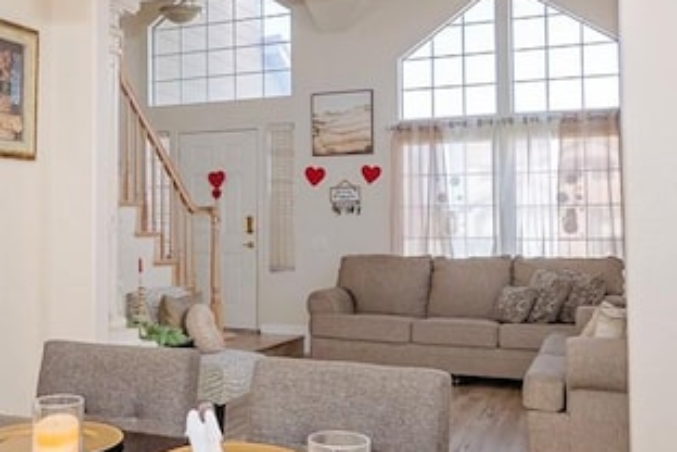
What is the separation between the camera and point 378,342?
6337 mm

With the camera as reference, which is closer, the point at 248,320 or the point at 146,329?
the point at 146,329

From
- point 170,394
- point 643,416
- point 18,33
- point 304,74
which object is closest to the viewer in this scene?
point 170,394

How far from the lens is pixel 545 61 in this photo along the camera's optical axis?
7145mm

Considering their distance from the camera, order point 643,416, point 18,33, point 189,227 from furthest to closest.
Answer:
1. point 189,227
2. point 18,33
3. point 643,416

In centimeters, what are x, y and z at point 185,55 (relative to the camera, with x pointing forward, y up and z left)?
(841, 195, 177)

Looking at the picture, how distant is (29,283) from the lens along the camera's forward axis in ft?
10.5

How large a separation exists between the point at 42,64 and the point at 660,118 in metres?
2.53

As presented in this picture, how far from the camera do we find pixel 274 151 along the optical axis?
26.1 feet

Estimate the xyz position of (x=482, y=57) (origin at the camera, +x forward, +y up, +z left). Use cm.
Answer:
(732, 159, -133)

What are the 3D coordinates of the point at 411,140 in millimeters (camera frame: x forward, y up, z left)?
(7416, 833, -674)

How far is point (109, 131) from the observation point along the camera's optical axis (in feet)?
11.1

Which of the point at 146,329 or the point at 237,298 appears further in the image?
the point at 237,298

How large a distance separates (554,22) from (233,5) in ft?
11.0

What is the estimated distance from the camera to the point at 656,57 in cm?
267

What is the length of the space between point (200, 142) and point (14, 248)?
5206 mm

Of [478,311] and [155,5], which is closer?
[478,311]

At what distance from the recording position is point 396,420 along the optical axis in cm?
159

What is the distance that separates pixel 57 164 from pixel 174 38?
5515 millimetres

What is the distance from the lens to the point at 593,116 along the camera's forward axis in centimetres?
689

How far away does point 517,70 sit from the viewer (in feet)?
23.7

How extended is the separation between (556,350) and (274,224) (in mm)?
3803

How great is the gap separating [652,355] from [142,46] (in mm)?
7228
